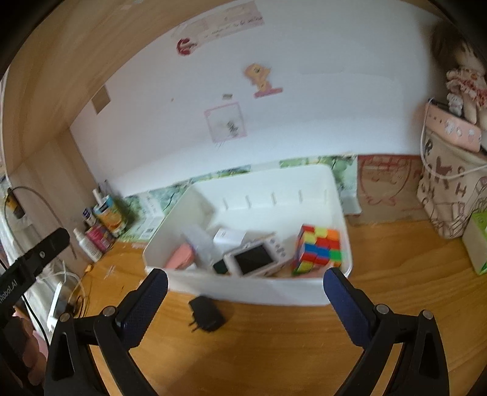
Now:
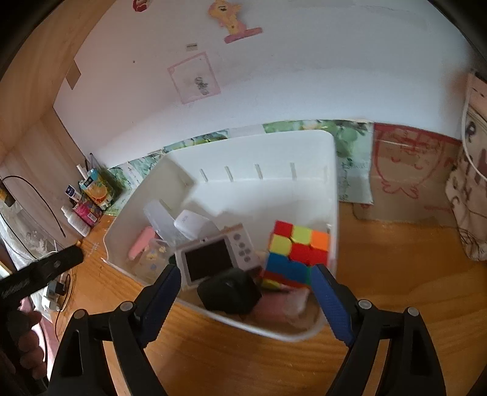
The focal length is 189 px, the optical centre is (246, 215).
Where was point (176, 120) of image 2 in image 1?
[206, 155]
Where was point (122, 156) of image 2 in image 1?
[143, 185]
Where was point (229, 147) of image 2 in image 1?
[251, 179]
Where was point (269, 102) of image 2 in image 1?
[284, 144]
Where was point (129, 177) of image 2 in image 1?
[145, 206]
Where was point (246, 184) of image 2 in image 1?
[263, 209]
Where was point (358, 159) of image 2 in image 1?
[348, 183]
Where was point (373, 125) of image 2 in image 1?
[357, 156]
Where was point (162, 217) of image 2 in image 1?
[200, 235]
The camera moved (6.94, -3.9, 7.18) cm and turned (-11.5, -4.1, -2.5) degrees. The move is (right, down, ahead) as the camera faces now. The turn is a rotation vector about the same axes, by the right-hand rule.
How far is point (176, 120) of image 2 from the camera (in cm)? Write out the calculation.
In image 1: (206, 155)
Lens distortion: too large to triangulate
Depth by eye ≈ 28.2 cm
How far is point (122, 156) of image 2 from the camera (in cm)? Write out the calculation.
In image 1: (143, 185)
Lens distortion: too large to triangulate
Depth by eye ≈ 40.3 cm
